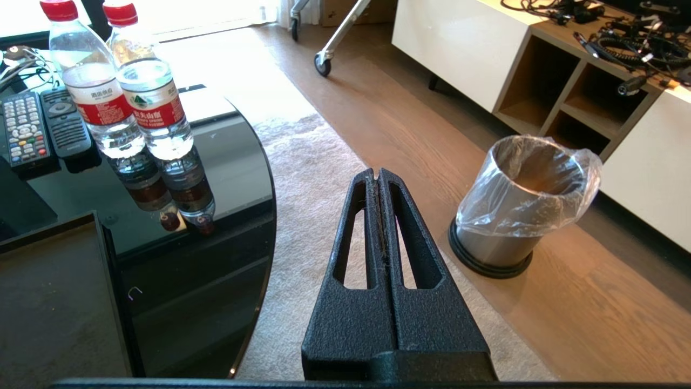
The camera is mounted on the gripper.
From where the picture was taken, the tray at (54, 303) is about 36.3 cm away.
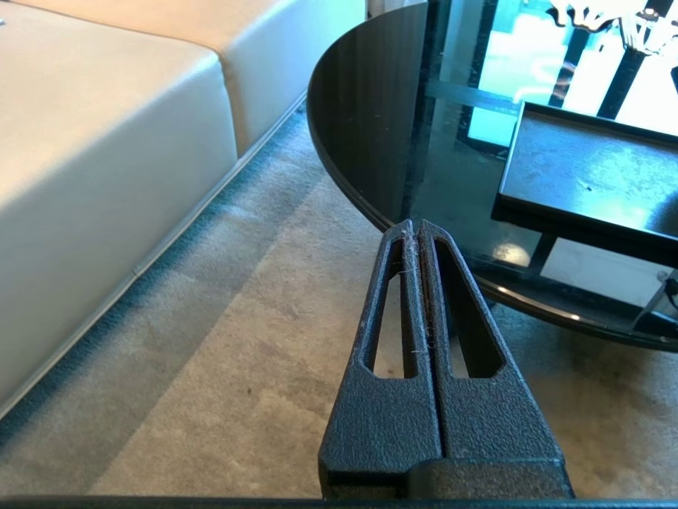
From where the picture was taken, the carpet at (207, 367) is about 89.5 cm away.
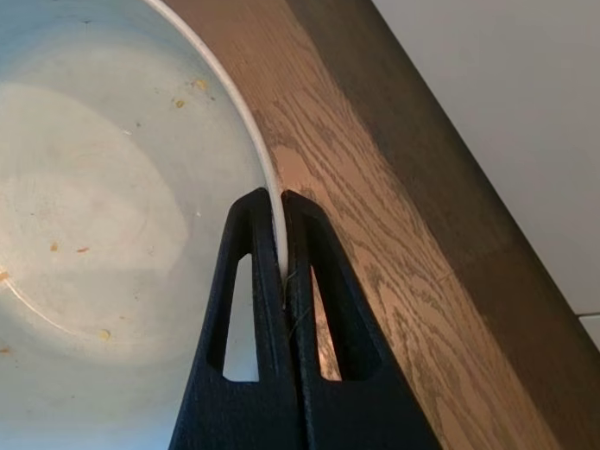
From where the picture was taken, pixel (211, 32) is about 76.1 cm away.
